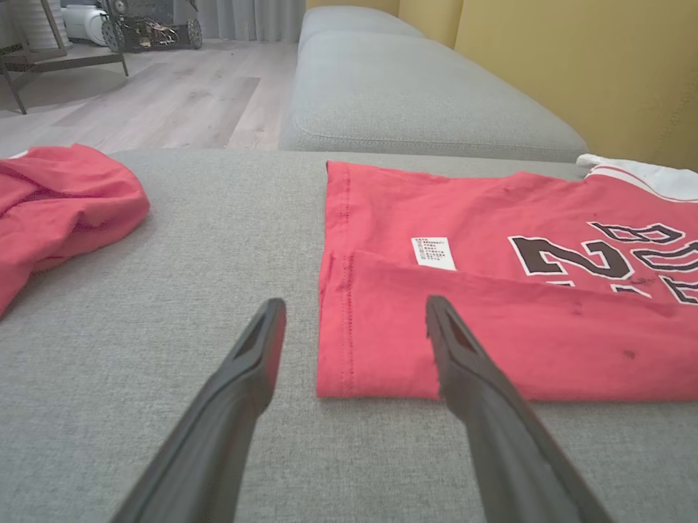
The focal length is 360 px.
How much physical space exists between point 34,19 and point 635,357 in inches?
140.31

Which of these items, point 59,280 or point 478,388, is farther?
point 59,280

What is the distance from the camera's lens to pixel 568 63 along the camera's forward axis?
0.752 m

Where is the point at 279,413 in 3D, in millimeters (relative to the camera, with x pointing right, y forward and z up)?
(-33, 165, -72)

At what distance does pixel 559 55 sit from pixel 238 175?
2.659 feet

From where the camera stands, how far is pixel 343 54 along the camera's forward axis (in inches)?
37.93

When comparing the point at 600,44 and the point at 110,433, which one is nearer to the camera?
the point at 110,433

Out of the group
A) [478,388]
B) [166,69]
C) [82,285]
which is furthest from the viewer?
[166,69]

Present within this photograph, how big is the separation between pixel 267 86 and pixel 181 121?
72.3 cm

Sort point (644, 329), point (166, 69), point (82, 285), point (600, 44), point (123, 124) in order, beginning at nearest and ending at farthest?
point (644, 329)
point (82, 285)
point (600, 44)
point (123, 124)
point (166, 69)

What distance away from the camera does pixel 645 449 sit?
0.159 meters

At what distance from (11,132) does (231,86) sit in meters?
1.031

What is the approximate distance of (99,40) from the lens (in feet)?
8.526

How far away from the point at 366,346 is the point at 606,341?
5.06 inches

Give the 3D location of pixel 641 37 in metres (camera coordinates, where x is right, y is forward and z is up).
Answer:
(0.491, 0.578, 0.378)

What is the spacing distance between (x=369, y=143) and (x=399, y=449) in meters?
0.496

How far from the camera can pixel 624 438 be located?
0.163m

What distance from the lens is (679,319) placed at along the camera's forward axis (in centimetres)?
20.7

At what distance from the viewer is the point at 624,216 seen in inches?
11.94

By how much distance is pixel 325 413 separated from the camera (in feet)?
0.545

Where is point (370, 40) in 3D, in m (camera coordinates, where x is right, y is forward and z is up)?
(0.070, 1.175, 0.723)

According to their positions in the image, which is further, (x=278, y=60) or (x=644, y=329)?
(x=278, y=60)

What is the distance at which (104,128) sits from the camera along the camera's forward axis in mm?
1404
